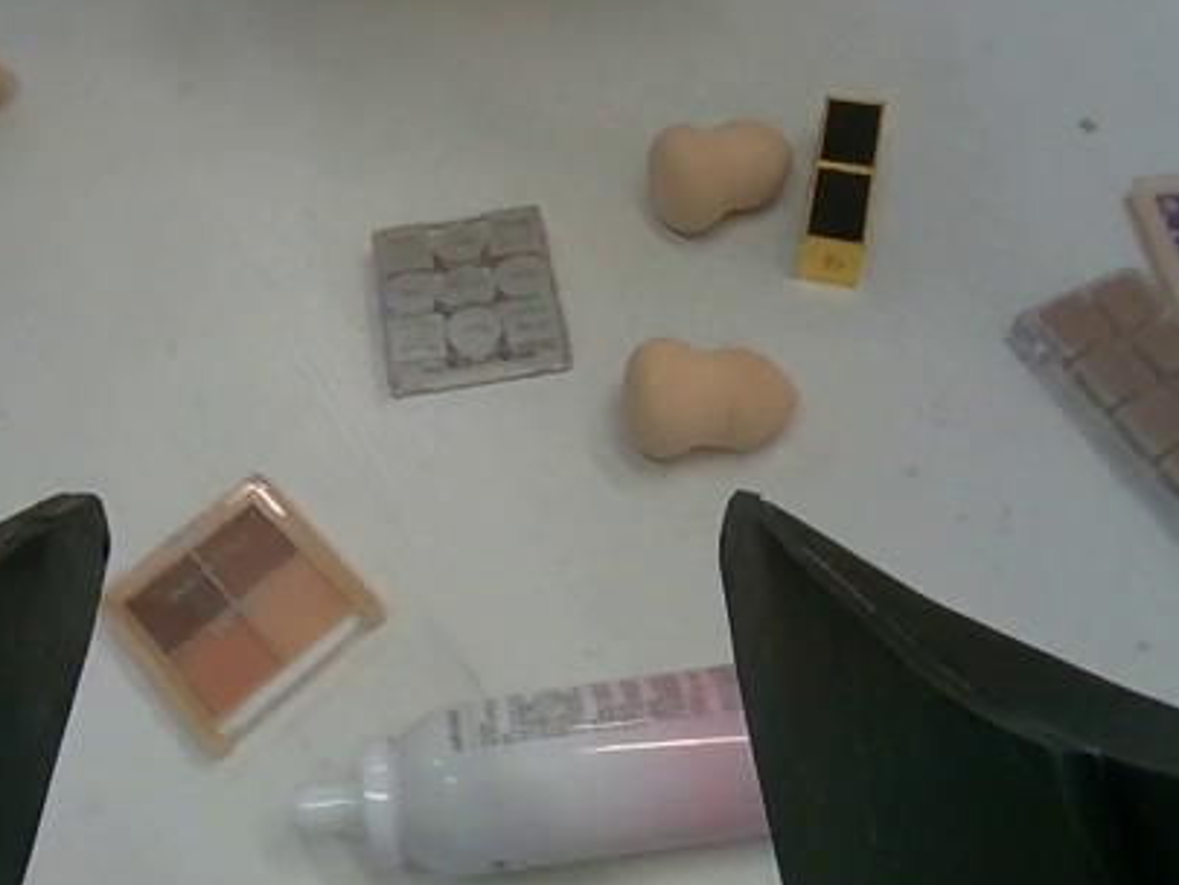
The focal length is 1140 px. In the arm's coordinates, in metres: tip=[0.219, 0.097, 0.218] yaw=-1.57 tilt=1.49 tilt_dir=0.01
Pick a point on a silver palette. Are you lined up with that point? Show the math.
Silver palette: at (467, 283)
Going straight down, the gripper lands at: (469, 845)
Error right in the picture ≈ -0.003 m
Error up in the picture ≈ 0.201 m
Picture right, in the arm's axes = (cos(yaw), sin(yaw)) = (cos(-1.57), sin(-1.57)) = (0.001, -1.000)
Picture up, in the arm's axes = (-sin(yaw), cos(yaw)) = (1.000, 0.001)
Move = error right · picture right + error up · picture up = -0.003 · (0.001, -1.000) + 0.201 · (1.000, 0.001) = (0.201, 0.003) m
Goal = tip + move = (0.219, 0.097) + (0.201, 0.003) = (0.420, 0.100) m
Length of the move = √(0.201² + 0.003²) = 0.201 m
Lined up (within 0.02 m)? 0.201 ≥ 0.02, so no
